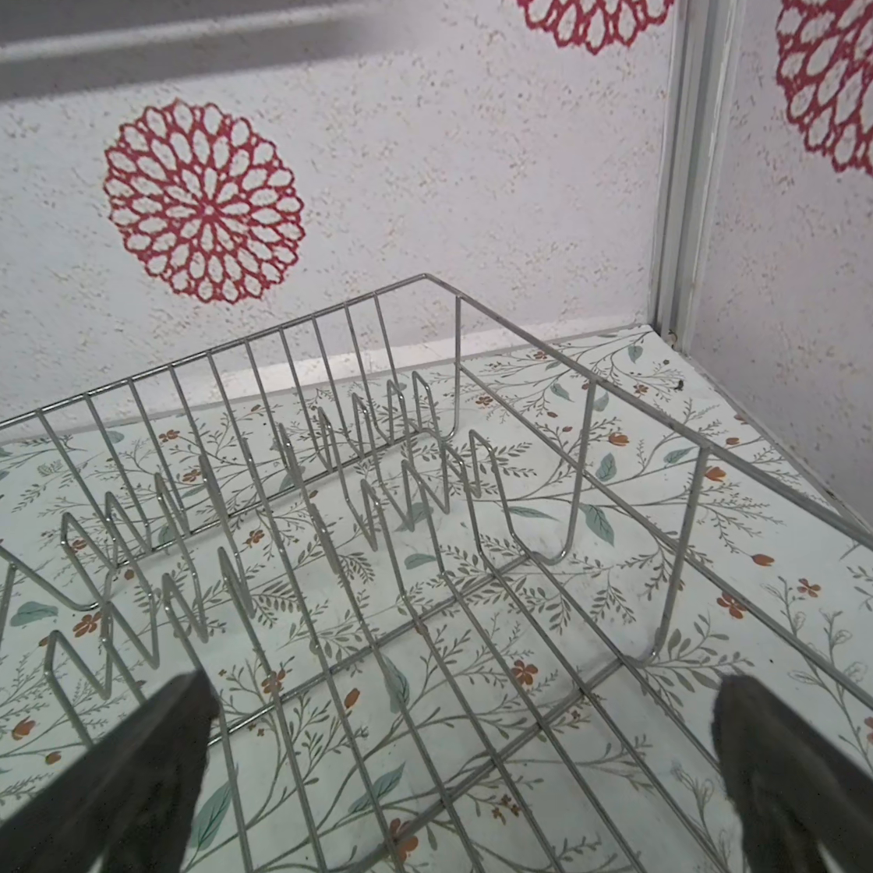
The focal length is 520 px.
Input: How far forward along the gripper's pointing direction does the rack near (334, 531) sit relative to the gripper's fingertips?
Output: 0.239 meters from the fingertips.
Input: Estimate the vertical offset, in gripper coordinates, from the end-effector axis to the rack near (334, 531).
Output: You'd move 0.157 meters down.
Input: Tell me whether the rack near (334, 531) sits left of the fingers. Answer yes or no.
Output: yes
